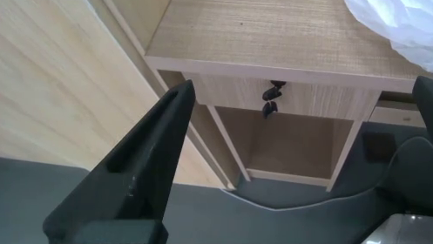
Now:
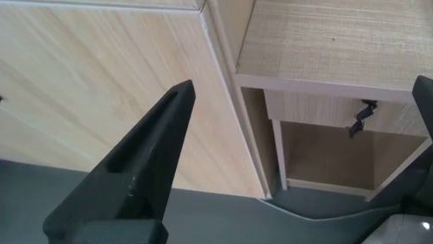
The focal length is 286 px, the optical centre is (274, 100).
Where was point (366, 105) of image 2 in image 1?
[272, 86]
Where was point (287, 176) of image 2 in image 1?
[246, 166]
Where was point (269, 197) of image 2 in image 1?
[232, 187]
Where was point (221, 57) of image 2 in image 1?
[123, 38]
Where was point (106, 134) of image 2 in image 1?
[51, 121]
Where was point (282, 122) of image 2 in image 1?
[216, 107]
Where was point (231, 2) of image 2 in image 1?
out of view
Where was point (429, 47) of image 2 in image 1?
[329, 30]
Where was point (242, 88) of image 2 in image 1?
[159, 71]
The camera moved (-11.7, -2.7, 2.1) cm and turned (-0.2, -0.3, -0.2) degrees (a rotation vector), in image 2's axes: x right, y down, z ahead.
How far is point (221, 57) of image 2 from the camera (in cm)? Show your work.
In image 1: (123, 38)
Lens distortion: small
With the camera's turn undone = (123, 38) rotated by (0.2, 0.3, 0.2) degrees = (125, 37)
Shift in x = 125 - 221 = -96 px
Pixels from centre = 125 - 274 = -149 px
Depth = (focal length * move right - pixels from centre * move ahead) / shift = (286 * (-11.7) - (-149) * 2.1) / (-96) = (-3346.2 - (-312.9)) / (-96) = -3033.3 / (-96) = 31.6 cm
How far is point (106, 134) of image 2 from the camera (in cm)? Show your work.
In image 1: (51, 121)
Lens distortion: small
With the camera's turn undone = (51, 121) rotated by (0.2, 0.3, 0.2) degrees = (53, 119)
Shift in x = 53 - 106 = -53 px
Pixels from centre = 53 - 274 = -221 px
Depth = (focal length * move right - pixels from centre * move ahead) / shift = (286 * (-11.7) - (-221) * 2.1) / (-53) = (-3346.2 - (-464.1)) / (-53) = -2882.1 / (-53) = 54.4 cm
